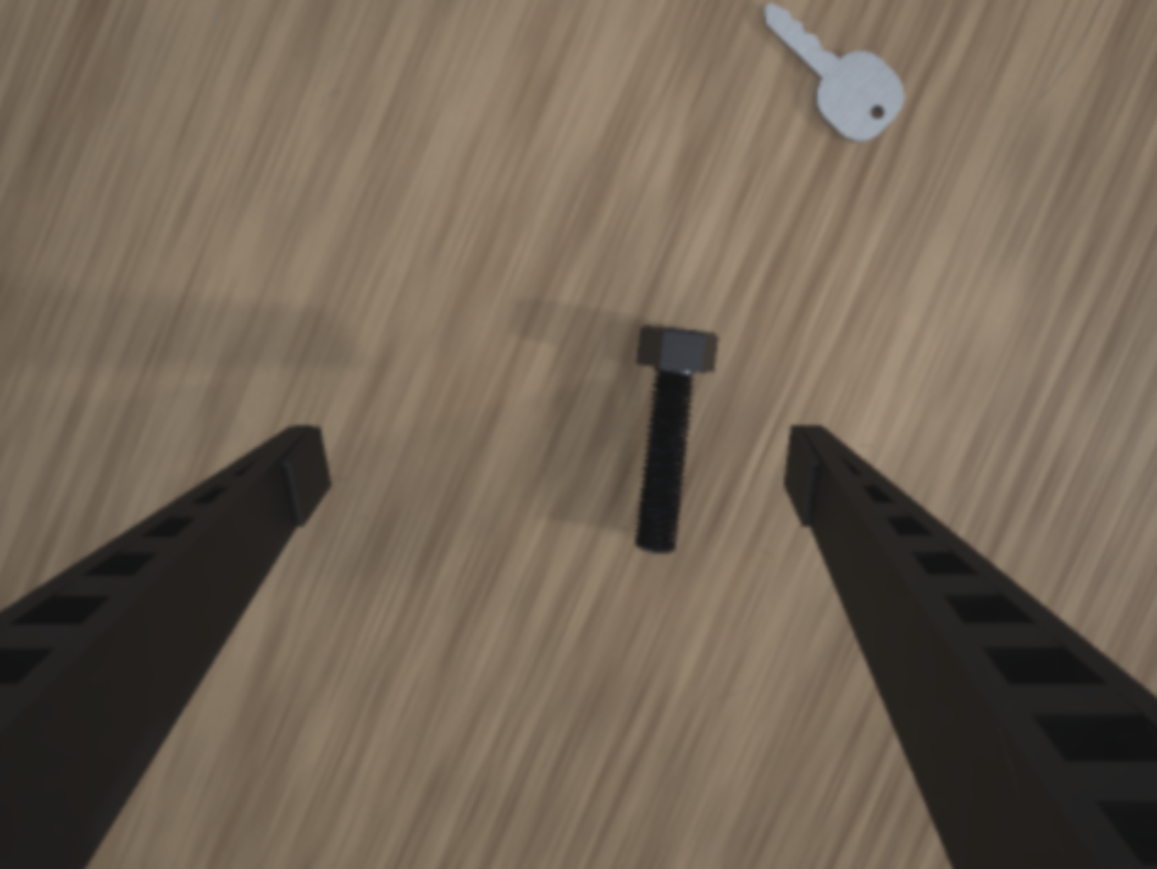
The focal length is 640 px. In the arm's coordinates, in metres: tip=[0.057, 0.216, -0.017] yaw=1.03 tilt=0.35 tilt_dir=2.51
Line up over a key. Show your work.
Key: pixel (840, 81)
Going straight down, the gripper lands at: (563, 418)
Error right in the image ≈ 0.077 m
Error up in the image ≈ 0.094 m
Image right, in the arm's axes = (cos(yaw), sin(yaw)) = (cos(1.03), sin(1.03)) = (0.515, 0.857)
Image up, in the arm's axes = (-sin(yaw), cos(yaw)) = (-0.857, 0.515)
Move = error right · image right + error up · image up = 0.077 · (0.515, 0.857) + 0.094 · (-0.857, 0.515) = (-0.041, 0.114) m
Goal = tip + move = (0.057, 0.216) + (-0.041, 0.114) = (0.016, 0.330) m
Length of the move = √((-0.041)² + 0.114²) = 0.121 m
Already lined up (within 0.02 m)? 0.121 ≥ 0.02, so no
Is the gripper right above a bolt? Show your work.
Bolt: pixel (667, 428)
Going straight down, the gripper lands at: (563, 418)
Error right in the image ≈ 0.028 m
Error up in the image ≈ -0.001 m
Image right, in the arm's axes = (cos(yaw), sin(yaw)) = (cos(1.03), sin(1.03)) = (0.515, 0.857)
Image up, in the arm's axes = (-sin(yaw), cos(yaw)) = (-0.857, 0.515)
Move = error right · image right + error up · image up = 0.028 · (0.515, 0.857) + (-0.001) · (-0.857, 0.515) = (0.015, 0.023) m
Goal = tip + move = (0.057, 0.216) + (0.015, 0.023) = (0.072, 0.239) m
Length of the move = √(0.015² + 0.023²) = 0.027 m
Lined up (within 0.02 m)? 0.027 ≥ 0.02, so no
